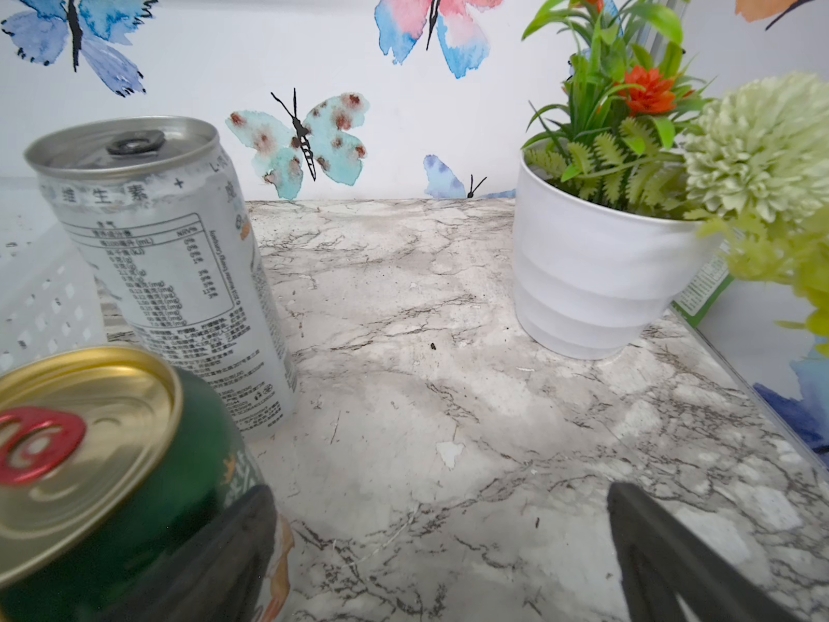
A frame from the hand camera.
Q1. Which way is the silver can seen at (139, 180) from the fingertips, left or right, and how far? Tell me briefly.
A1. Roughly 92 mm to the left.

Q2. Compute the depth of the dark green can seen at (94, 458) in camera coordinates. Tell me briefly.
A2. 75 mm, roughly.

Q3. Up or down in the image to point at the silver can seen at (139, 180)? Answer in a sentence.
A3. The gripper should go up.

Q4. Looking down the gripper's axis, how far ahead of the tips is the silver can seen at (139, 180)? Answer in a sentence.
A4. The silver can seen at (139, 180) is 49 mm ahead.

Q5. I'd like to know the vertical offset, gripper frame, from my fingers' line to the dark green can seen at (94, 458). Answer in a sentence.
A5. Shift 27 mm up to line up.

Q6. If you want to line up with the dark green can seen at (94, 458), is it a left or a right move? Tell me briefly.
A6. The dark green can seen at (94, 458)? left.

